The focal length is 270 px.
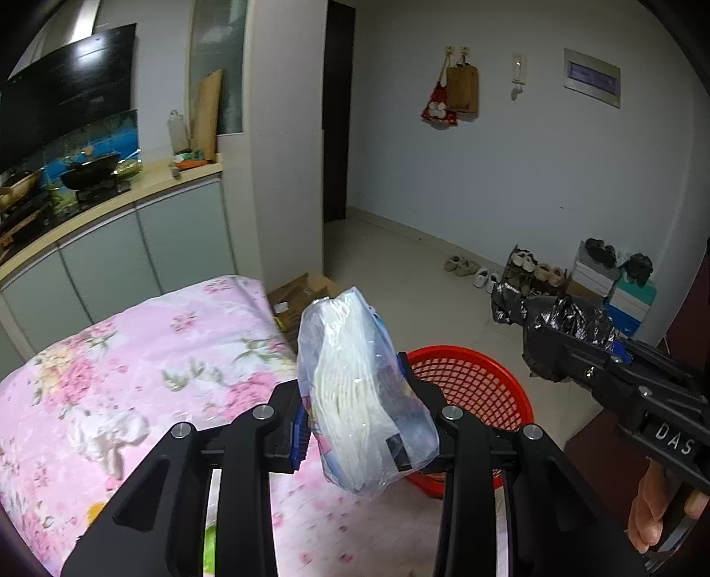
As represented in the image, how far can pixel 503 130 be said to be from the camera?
1.293m

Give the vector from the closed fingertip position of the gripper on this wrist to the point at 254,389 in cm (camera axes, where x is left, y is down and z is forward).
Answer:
(10.7, 6.6, 13.7)

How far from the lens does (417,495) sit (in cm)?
18.7

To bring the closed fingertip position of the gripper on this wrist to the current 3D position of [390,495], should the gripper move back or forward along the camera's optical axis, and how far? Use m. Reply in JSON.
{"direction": "forward", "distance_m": 0.054}

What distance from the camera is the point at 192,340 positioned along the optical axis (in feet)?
1.034

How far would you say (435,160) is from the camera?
5.644ft

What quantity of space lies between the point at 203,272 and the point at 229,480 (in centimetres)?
123.7

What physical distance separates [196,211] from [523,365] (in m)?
1.636

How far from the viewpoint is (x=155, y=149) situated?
3.344ft

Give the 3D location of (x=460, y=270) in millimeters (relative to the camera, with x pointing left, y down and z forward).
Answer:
(-709, -165, 1722)

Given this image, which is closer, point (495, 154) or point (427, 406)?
point (427, 406)

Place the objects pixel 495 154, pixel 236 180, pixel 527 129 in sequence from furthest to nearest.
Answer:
1. pixel 495 154
2. pixel 527 129
3. pixel 236 180

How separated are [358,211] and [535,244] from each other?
154.2cm

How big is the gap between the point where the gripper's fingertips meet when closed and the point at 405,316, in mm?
1312

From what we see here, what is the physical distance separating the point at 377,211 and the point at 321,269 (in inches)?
48.93

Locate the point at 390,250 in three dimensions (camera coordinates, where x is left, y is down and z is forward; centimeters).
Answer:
(-26.5, -32.8, 198.1)

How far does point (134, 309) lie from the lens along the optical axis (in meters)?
0.343

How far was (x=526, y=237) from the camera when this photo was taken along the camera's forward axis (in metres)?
1.527

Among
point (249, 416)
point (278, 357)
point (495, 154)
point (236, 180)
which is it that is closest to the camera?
point (249, 416)

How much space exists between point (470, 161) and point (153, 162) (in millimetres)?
1937

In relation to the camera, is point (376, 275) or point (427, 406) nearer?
point (427, 406)

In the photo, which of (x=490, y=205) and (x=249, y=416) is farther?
(x=490, y=205)

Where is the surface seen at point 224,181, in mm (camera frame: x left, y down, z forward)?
(526, -460, 952)

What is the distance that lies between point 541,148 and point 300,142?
4.595ft

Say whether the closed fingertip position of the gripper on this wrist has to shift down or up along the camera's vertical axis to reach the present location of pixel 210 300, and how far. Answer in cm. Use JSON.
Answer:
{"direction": "up", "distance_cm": 2.6}

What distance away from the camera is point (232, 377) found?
0.909 feet

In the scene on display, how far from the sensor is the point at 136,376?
0.829 ft
